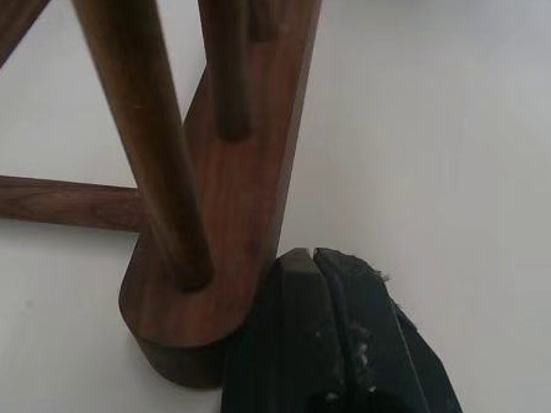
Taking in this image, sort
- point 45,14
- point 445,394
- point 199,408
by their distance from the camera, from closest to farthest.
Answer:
point 445,394 < point 199,408 < point 45,14

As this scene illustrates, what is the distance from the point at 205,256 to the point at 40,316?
0.157 ft

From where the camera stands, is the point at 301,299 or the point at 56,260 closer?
the point at 301,299

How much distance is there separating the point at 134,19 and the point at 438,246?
0.268 ft

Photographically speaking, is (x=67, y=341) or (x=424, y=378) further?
(x=67, y=341)

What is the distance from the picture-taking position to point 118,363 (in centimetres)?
9.5

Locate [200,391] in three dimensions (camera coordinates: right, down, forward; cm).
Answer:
(-1.4, 3.5, 9.0)

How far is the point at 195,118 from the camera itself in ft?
0.36

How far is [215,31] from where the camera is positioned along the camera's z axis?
90 mm

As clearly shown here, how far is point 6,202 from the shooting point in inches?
4.33

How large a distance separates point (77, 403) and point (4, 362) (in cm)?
2.0

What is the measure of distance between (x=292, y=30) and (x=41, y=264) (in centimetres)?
8.8

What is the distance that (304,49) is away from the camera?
0.437 feet

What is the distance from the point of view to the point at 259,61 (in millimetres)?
126

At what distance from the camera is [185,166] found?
0.215 feet

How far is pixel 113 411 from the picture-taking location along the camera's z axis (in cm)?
9.0

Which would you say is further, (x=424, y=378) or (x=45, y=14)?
(x=45, y=14)

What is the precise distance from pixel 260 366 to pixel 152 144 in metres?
0.03

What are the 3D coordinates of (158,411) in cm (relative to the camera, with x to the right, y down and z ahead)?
(-2.2, 3.8, 8.9)

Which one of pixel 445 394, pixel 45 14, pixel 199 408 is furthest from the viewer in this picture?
pixel 45 14

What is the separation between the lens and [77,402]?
91 millimetres

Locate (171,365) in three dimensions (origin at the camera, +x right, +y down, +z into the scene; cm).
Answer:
(-1.8, 2.7, 8.2)
